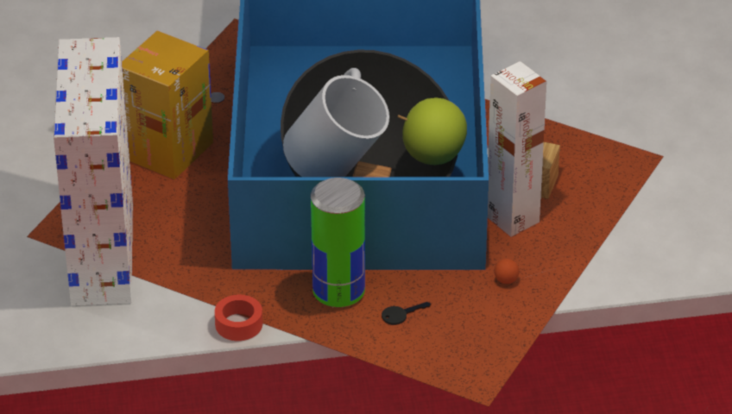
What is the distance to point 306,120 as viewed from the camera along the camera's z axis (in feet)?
8.758

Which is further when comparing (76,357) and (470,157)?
(470,157)

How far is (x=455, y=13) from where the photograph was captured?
2.957 m

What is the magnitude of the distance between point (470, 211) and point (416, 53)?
37.4cm

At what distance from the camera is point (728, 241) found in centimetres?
273.7

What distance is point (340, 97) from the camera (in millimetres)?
2704

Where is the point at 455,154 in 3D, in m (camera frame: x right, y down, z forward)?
(0.092, -0.054, 2.719)

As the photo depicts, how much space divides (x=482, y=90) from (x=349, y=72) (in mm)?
140

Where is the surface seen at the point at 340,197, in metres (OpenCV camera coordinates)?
(-0.025, -0.010, 2.586)

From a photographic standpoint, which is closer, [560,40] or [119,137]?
[119,137]

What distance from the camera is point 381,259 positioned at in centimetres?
269.5

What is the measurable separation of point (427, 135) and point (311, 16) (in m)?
0.324

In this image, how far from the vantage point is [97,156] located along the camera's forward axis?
2539 millimetres

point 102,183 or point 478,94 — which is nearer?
point 102,183

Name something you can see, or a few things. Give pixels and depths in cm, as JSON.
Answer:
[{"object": "box", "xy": [167, 103], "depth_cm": 274.8}, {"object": "mug", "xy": [337, 128], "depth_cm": 263.7}]

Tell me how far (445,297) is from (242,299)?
206 millimetres

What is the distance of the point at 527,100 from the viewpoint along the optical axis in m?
2.635

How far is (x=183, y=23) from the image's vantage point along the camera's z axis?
119.18 inches
